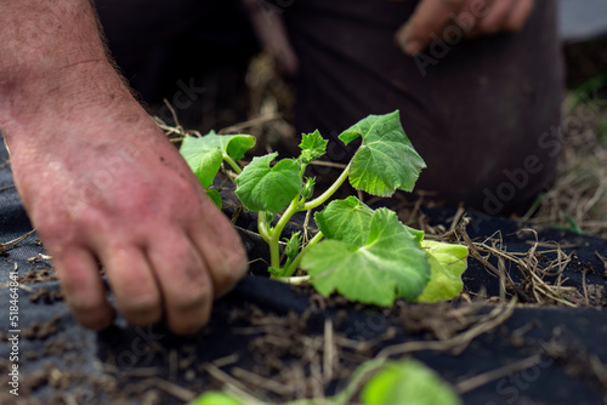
**Question:** Would a 2 inches slot accommodate the large green leaf @ (370, 263) widthwise? Return a boolean.
**Answer:** false

**Question:** Figure out the length of the small green sprout @ (341, 224). [inches]
**Answer:** 6.9

**Question:** How wide must the gripper open to fit around the green stem @ (279, 230)? [inches]
**Answer:** 0.2

**Question:** distance from camera to the small green sprout @ (341, 224)? [inches]
**Answer:** 18.9

